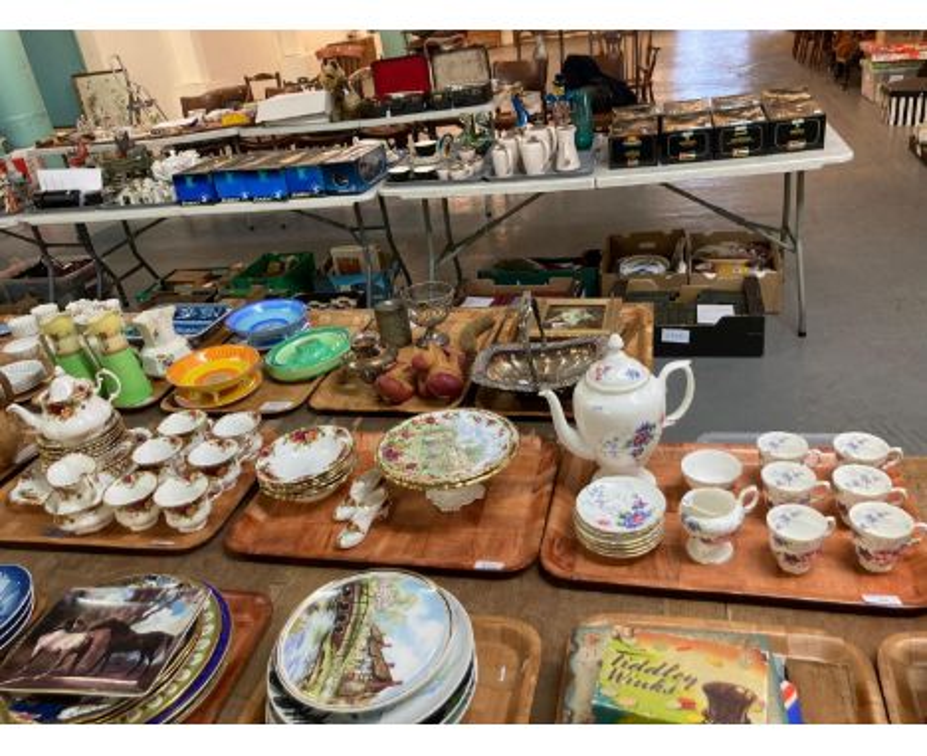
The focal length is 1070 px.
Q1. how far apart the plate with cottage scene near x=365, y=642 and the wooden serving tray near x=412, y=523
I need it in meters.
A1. 0.26 m

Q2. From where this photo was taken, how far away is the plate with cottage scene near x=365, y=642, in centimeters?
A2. 125 cm

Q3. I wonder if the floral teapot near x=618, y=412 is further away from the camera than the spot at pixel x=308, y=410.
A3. no

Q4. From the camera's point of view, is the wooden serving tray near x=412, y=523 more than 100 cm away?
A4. yes

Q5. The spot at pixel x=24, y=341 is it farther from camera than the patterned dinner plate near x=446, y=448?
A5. yes

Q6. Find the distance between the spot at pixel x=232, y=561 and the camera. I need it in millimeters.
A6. 1474 mm

